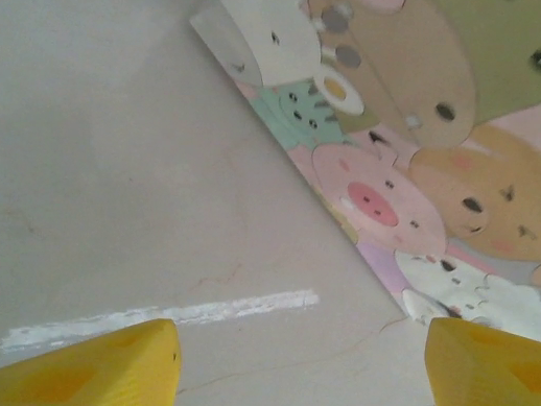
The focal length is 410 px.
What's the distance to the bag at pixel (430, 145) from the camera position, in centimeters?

about 12.3 centimeters

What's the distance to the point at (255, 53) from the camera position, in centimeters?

about 15.3 centimeters

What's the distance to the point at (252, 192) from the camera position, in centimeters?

about 18.9 centimeters

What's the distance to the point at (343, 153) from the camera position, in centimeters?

about 16.5 centimeters

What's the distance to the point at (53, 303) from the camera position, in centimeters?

about 15.8 centimeters

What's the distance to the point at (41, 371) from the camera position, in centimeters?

about 7.3 centimeters

